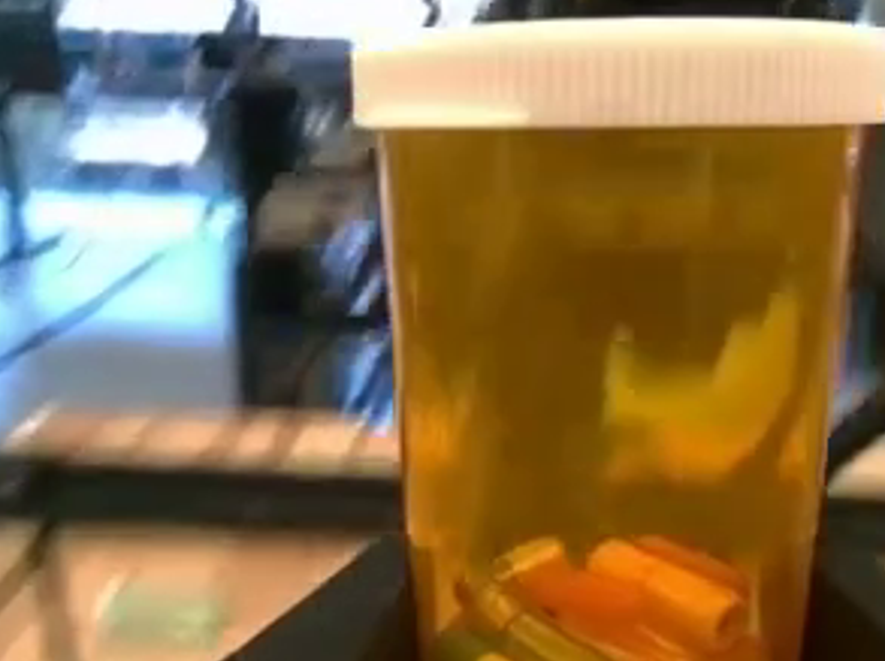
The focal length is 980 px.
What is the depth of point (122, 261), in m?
3.923
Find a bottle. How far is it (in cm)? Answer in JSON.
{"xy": [623, 418], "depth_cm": 8.0}
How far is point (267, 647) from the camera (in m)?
0.077
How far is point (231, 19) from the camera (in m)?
3.599
